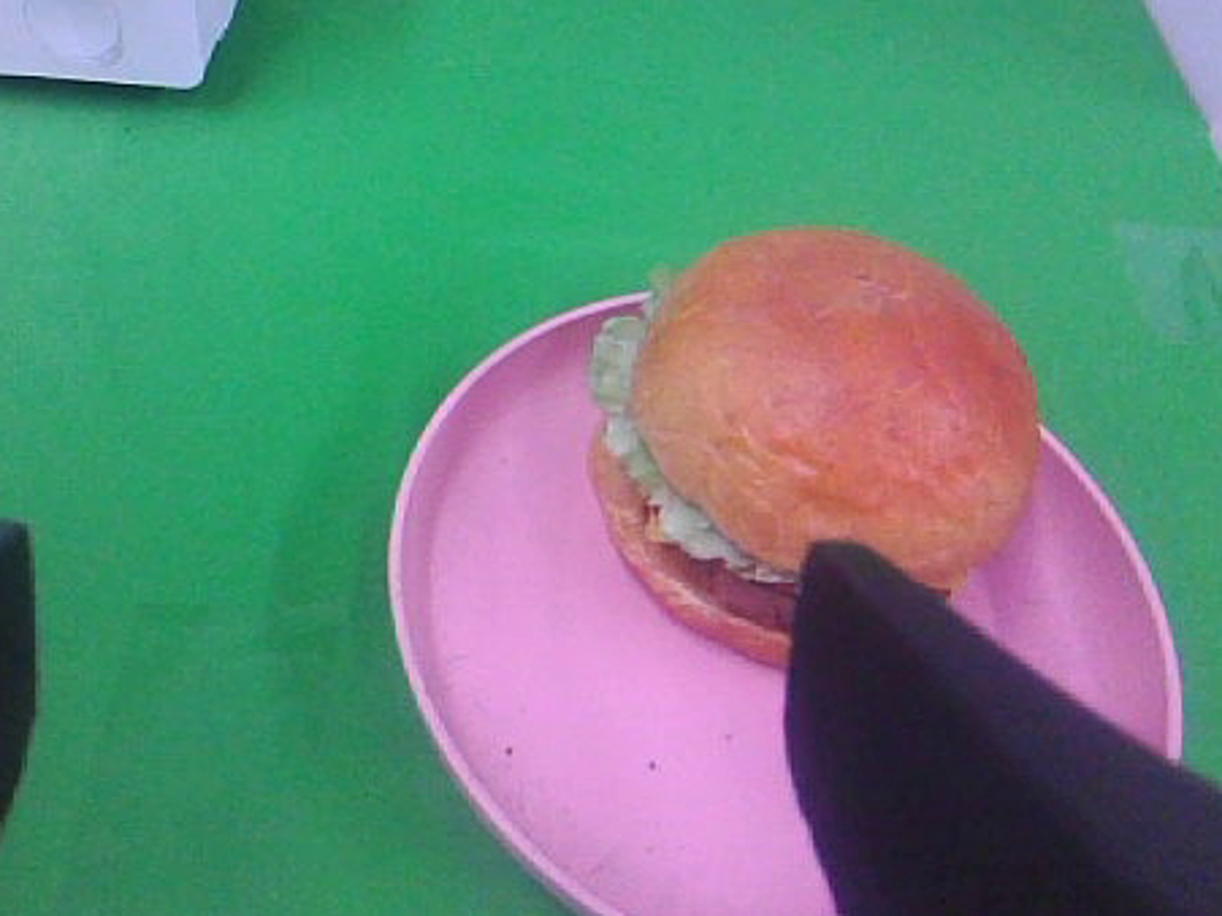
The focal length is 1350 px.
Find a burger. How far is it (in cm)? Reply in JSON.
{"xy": [808, 388], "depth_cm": 32.4}
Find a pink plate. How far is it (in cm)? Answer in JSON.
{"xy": [608, 735], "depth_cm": 37.0}
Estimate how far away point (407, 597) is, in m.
0.368
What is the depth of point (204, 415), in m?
0.442
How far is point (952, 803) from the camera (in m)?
0.089
